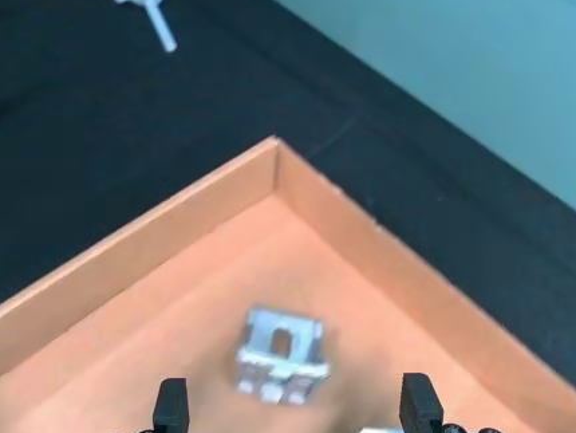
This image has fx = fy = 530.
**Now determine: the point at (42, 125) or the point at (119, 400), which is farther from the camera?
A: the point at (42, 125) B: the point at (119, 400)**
A: the point at (42, 125)

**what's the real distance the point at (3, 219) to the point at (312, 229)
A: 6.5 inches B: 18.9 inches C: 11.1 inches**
A: 6.5 inches

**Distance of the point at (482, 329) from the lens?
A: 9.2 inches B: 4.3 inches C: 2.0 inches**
A: 9.2 inches

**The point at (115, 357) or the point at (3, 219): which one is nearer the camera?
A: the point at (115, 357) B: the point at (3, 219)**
A: the point at (115, 357)

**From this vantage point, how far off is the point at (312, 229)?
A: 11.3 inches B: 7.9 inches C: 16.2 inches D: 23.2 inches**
A: 11.3 inches

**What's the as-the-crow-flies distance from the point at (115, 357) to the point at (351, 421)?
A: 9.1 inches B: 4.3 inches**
B: 4.3 inches

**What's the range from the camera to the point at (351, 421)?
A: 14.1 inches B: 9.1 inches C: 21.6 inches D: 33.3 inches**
B: 9.1 inches

